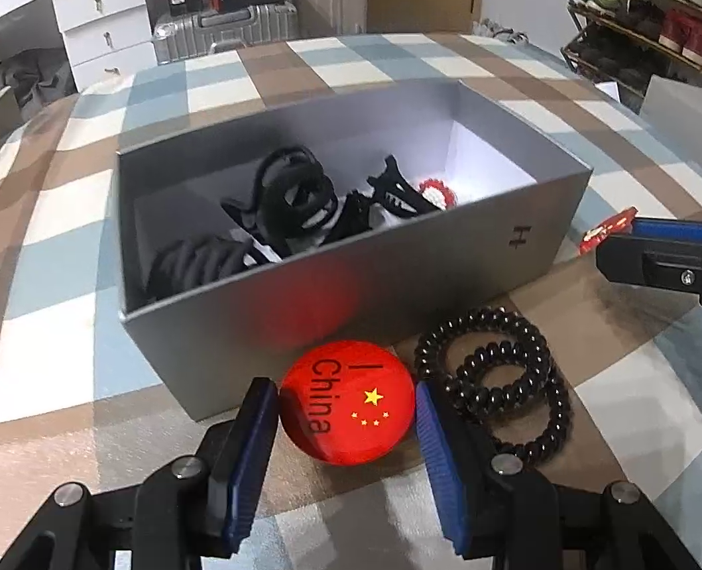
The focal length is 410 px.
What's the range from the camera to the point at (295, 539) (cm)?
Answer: Depth: 11.4 cm.
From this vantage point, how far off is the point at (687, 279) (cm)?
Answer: Roughly 10.2 cm from the viewpoint.
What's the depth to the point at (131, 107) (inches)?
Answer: The camera is 13.0 in from the point at (131, 107).
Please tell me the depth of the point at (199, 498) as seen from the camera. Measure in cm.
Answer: 7.1 cm from the camera.
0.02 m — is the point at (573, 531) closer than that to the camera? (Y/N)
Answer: N
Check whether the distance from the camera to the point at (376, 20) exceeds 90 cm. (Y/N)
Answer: Y
